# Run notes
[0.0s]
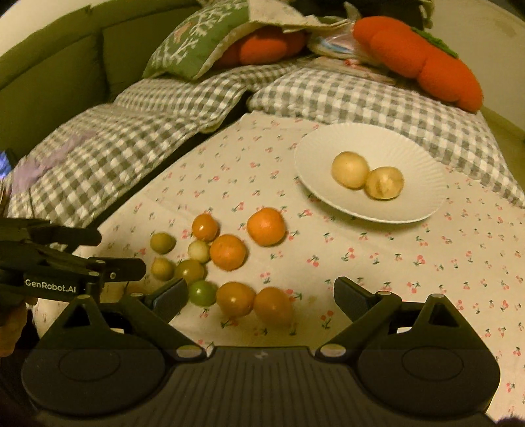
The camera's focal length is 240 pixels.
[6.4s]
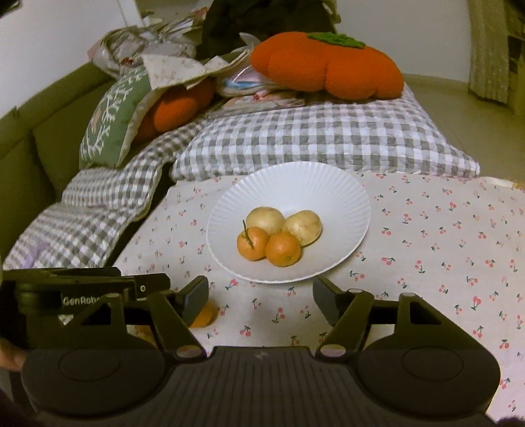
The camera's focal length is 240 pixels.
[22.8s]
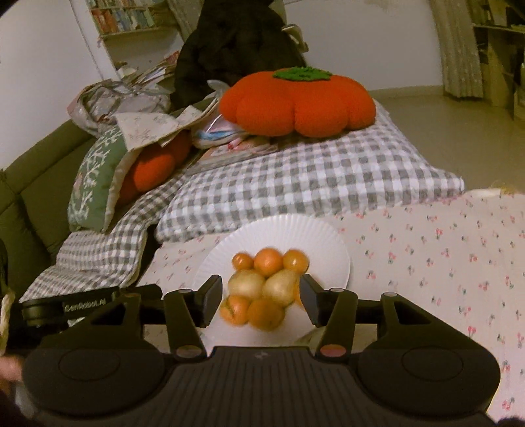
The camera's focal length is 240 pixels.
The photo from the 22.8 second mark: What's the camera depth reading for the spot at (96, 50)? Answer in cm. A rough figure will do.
100 cm.
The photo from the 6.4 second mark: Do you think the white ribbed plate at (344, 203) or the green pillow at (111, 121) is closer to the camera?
The white ribbed plate.
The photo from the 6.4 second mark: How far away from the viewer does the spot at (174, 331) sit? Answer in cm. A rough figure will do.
7 cm.
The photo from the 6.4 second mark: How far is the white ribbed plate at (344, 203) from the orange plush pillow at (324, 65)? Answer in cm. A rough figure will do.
29 cm.
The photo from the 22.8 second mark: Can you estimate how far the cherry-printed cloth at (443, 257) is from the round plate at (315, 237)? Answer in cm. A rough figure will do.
19 cm.
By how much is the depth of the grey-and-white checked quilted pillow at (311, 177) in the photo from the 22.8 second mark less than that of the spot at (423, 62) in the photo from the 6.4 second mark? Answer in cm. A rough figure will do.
101 cm.
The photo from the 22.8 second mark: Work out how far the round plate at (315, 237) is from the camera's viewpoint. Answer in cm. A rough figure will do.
33 cm.
